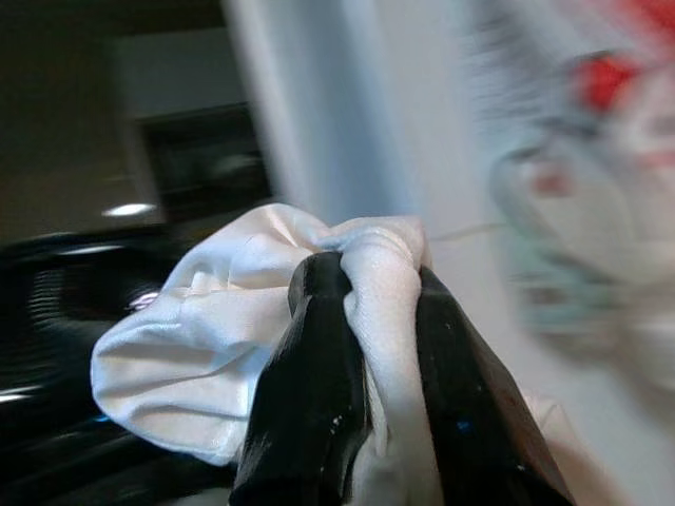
[request] Give the pixel coordinates of a white garment.
[reply] (222, 315)
